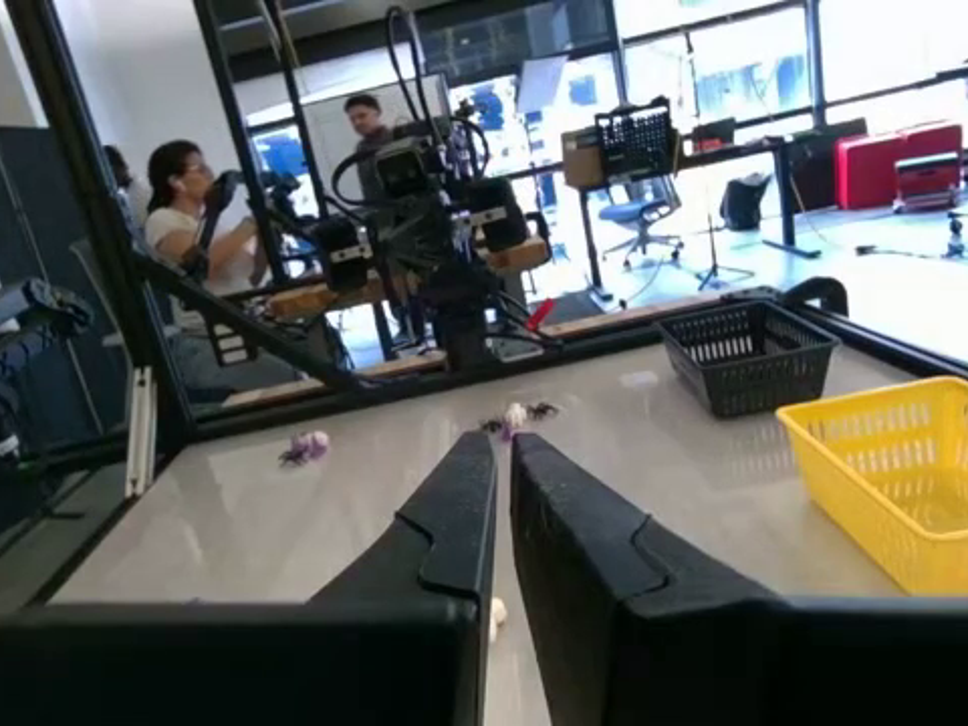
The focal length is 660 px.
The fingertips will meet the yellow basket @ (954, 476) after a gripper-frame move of 284 millimetres to the right, 141 millimetres down and 236 millimetres forward.
